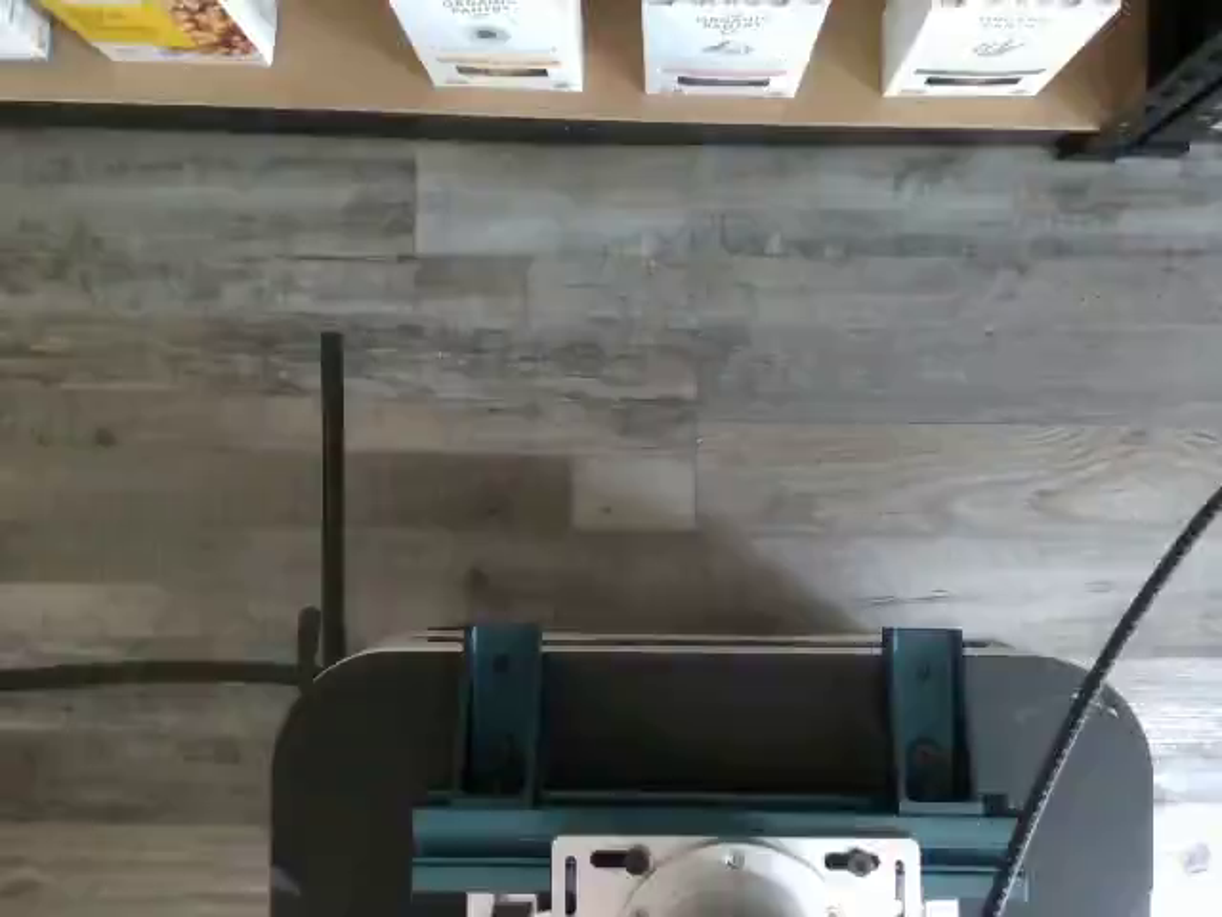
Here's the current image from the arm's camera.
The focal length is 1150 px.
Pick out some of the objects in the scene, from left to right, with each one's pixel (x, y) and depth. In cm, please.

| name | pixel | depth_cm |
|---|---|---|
| white food box | [760, 48] | 81.4 |
| white food box | [934, 48] | 80.9 |

